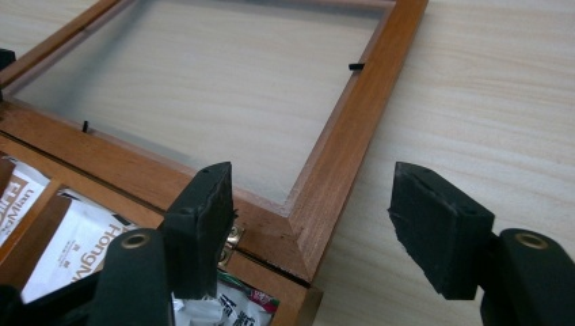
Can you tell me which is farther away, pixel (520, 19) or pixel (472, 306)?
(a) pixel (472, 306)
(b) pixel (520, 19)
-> b
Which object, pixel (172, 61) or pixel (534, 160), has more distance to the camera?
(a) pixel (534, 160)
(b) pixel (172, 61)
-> b
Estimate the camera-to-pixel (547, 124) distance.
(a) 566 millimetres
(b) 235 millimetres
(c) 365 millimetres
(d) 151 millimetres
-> d
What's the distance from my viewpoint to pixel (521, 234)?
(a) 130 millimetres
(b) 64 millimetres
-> b
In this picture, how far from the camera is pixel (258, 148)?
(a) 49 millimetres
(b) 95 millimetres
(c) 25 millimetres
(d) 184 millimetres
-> d
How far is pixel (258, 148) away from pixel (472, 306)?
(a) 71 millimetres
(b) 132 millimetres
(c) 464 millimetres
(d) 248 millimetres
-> b
